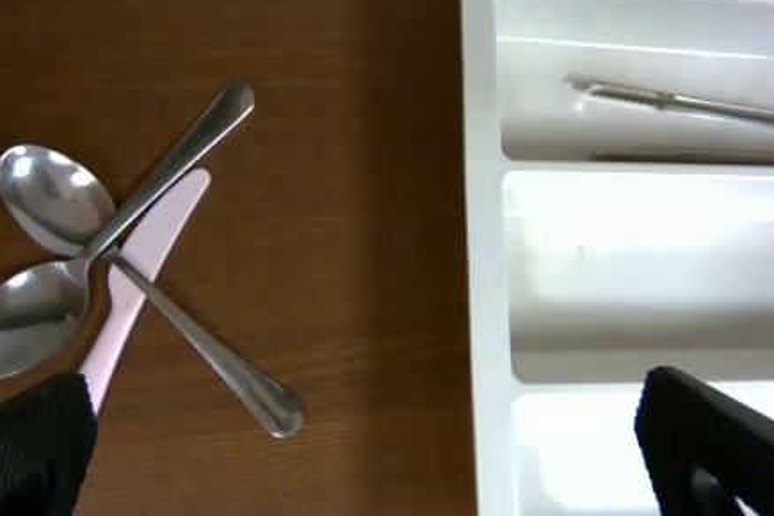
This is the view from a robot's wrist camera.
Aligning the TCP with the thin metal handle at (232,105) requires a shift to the left.
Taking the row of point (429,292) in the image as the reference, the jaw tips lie below it.
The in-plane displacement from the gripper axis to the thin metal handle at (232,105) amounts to 7.5 centimeters to the left and 2.2 centimeters down.
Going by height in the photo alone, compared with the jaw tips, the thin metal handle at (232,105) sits higher.
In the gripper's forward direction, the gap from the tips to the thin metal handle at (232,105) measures 23.3 centimeters.
